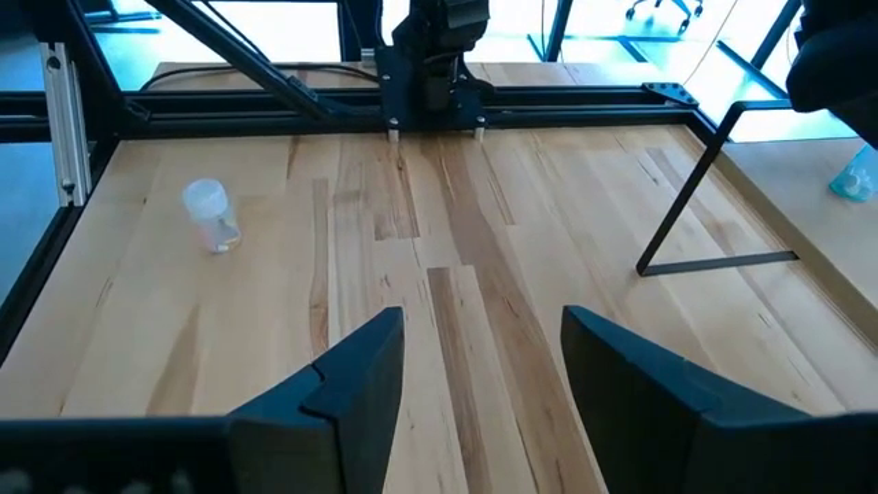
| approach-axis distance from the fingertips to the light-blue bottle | 19 centimetres |
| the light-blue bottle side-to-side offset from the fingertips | right 26 centimetres |
